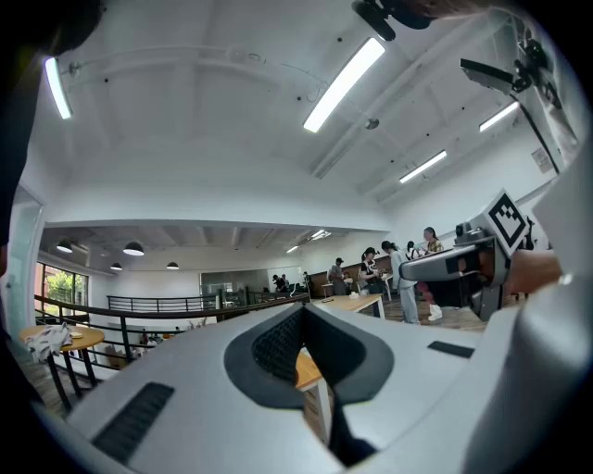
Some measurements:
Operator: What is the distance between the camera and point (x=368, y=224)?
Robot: 354.0cm
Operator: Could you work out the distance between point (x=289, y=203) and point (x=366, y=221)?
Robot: 226.9cm
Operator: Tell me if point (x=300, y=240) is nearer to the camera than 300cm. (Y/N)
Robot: N
